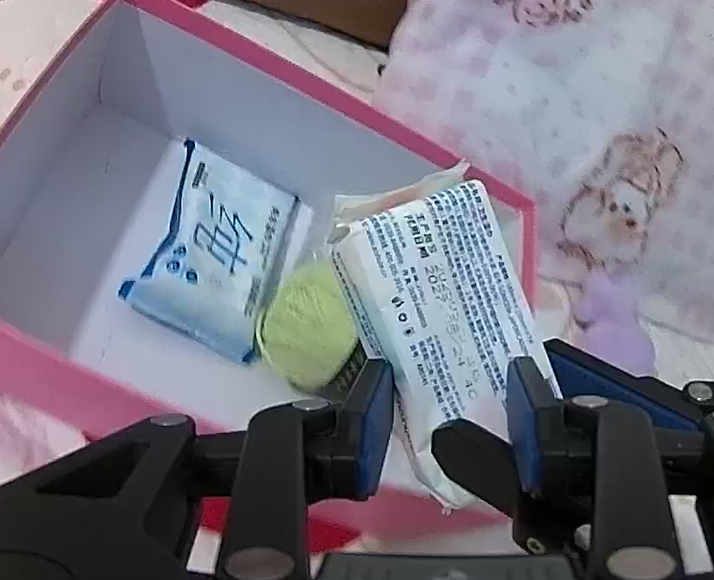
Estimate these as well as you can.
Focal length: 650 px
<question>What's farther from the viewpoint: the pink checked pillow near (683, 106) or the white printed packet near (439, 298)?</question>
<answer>The pink checked pillow, by depth.</answer>
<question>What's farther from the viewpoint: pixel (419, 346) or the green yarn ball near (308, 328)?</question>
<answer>The green yarn ball near (308, 328), by depth.</answer>
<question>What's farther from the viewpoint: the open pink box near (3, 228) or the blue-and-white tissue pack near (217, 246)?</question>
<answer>The blue-and-white tissue pack, by depth.</answer>
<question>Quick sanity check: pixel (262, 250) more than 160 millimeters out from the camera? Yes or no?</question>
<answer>yes</answer>
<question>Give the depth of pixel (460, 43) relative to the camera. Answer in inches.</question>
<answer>It's about 16.5 inches away.</answer>
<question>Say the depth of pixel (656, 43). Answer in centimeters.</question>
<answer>It's 41.5 centimeters away.</answer>
